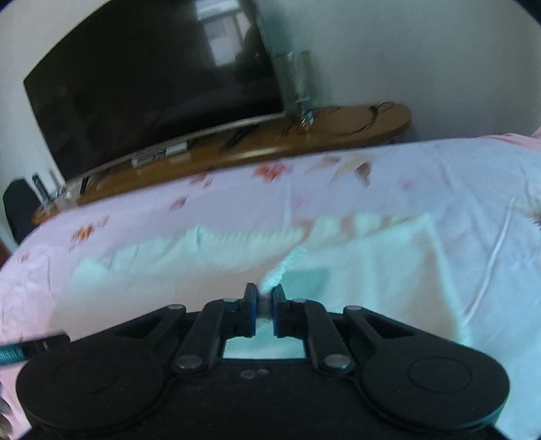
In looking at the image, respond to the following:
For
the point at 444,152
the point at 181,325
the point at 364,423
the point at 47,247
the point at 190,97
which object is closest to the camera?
the point at 364,423

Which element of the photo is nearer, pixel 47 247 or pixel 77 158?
pixel 47 247

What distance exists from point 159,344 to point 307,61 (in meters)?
1.004

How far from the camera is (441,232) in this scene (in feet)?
0.750

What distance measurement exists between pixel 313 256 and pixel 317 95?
36.70 inches

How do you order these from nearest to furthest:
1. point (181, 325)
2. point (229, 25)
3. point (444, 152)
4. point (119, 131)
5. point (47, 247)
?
point (181, 325)
point (444, 152)
point (47, 247)
point (229, 25)
point (119, 131)

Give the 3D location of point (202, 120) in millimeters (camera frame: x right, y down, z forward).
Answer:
(-225, -399, 841)

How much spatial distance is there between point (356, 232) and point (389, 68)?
983mm

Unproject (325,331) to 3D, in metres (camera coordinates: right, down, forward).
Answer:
(0.019, 0.032, 0.073)

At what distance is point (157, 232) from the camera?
0.362 meters

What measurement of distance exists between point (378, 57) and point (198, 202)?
3.205 feet

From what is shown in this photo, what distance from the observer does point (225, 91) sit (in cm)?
76.4

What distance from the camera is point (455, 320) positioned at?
5.78 inches

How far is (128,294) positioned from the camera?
25.9 cm

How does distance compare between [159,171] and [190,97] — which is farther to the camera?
[159,171]

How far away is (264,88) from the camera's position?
74.5 centimetres

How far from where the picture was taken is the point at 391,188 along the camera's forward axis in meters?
0.313

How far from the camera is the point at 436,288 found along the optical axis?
177 millimetres

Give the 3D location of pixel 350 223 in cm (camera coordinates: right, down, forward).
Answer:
(9.5, -0.7, 26.8)

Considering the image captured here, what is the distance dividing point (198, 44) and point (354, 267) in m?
0.839

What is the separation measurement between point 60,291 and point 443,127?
1.453m

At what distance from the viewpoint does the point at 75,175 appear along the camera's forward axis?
3.347 feet

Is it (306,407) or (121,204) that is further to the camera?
(121,204)
